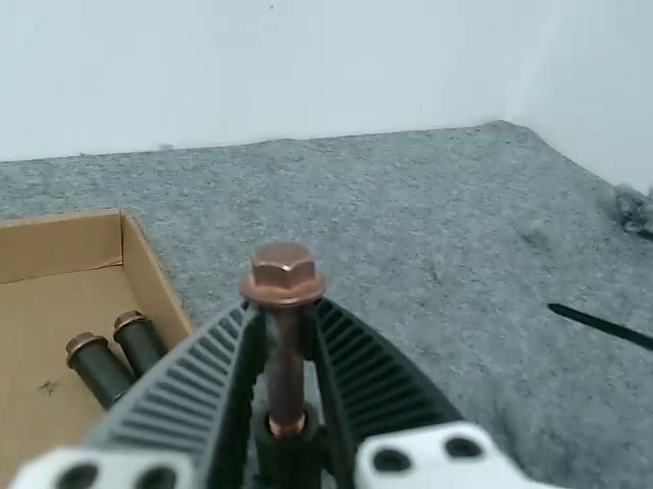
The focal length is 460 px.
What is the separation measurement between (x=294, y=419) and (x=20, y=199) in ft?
0.946

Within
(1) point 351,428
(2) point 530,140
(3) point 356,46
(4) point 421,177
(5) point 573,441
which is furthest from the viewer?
(2) point 530,140

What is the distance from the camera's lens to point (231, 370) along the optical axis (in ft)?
0.312

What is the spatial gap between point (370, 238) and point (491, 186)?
21.6 centimetres

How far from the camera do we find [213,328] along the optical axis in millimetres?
106

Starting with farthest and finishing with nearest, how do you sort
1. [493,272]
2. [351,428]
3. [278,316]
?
1. [493,272]
2. [278,316]
3. [351,428]

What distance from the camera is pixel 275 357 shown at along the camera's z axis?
12.0 cm

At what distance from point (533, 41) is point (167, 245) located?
54.2 cm

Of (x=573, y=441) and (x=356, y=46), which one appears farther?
(x=356, y=46)

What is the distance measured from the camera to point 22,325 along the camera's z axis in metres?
0.241

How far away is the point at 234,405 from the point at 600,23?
0.681 m

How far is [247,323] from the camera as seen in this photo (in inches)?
4.28

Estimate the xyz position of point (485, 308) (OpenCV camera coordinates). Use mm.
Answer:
(122, 47, 350)

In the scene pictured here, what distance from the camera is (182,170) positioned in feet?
1.308

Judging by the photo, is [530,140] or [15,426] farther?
[530,140]

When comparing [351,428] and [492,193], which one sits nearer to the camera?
[351,428]

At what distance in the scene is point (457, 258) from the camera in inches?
15.56

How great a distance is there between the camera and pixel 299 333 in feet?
0.390

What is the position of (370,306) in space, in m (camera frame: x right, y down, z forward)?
(0.032, 0.042, 0.321)

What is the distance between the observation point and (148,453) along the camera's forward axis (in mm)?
74

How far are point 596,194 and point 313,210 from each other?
40.0 centimetres

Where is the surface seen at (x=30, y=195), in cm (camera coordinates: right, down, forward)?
(-20.7, -3.6, 32.5)

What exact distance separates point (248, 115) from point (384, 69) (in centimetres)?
16.2
